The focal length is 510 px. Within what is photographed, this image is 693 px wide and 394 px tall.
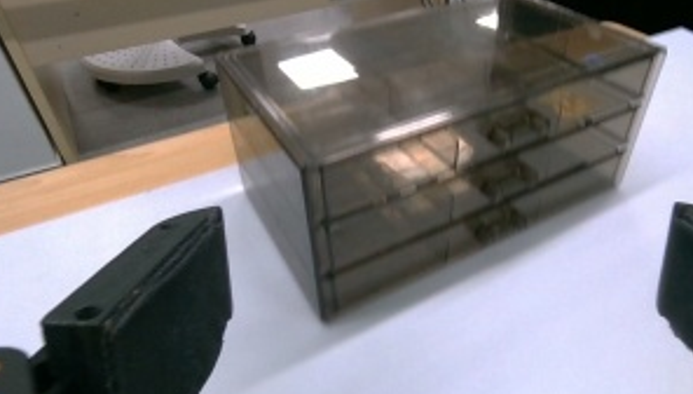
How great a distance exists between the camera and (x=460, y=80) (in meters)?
0.27

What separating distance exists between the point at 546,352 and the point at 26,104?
52.71 inches

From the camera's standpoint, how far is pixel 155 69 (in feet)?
5.57

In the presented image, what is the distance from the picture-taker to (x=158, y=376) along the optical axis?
7.1 cm

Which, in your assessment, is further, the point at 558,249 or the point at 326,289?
the point at 558,249

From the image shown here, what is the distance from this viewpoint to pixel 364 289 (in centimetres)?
27.6

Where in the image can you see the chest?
(443, 141)

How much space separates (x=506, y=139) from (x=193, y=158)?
0.27m

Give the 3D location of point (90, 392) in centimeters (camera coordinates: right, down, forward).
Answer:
(-3.0, 2.3, 6.3)

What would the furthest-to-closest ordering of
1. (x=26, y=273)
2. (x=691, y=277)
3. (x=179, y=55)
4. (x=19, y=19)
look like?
1. (x=179, y=55)
2. (x=19, y=19)
3. (x=26, y=273)
4. (x=691, y=277)

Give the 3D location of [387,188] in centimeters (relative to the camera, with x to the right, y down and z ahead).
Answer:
(2.0, -0.4, 24.1)

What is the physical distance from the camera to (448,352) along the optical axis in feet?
0.84

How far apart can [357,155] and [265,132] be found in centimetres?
5.1

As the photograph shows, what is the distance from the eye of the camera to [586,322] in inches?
10.45

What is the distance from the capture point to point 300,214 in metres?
0.23

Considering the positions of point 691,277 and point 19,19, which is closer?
point 691,277

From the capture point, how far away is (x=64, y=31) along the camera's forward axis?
122.5 cm

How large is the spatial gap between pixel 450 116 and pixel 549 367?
0.14m
